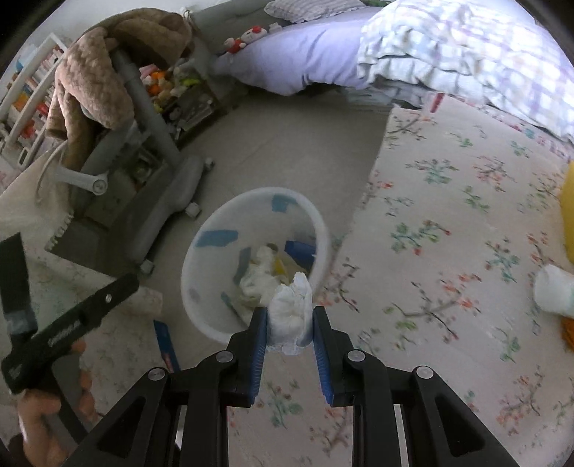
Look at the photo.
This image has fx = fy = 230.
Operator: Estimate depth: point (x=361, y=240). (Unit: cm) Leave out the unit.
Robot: 18.9
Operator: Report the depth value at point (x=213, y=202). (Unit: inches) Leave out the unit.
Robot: 34.1
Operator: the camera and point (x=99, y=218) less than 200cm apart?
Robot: Yes.
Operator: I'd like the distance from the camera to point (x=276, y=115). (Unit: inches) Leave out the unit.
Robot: 42.1
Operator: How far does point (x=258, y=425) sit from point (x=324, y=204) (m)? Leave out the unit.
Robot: 0.573
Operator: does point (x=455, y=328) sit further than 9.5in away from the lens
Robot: No.
